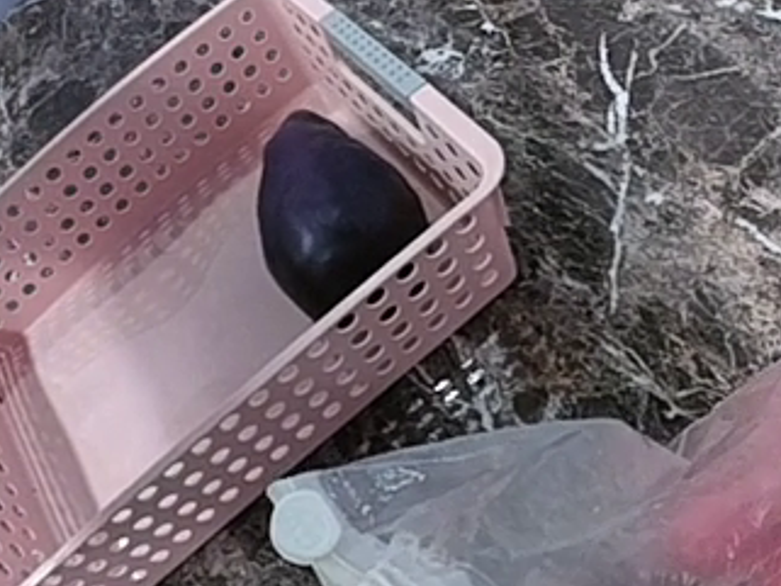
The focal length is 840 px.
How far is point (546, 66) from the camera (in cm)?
43.8
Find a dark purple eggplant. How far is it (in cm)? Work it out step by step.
Position in the image: (339, 210)
Opposite edges: (266, 263), (376, 153)
Size in pixels = √((376 - 266)² + (263 - 153)²) = 156 px
Real size ≈ 6.7 cm
Distance from the camera = focal length × real size / size in pixels = 840 × 6.7 / 156 = 36.1 cm
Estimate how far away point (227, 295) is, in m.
0.419
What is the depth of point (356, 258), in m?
0.335
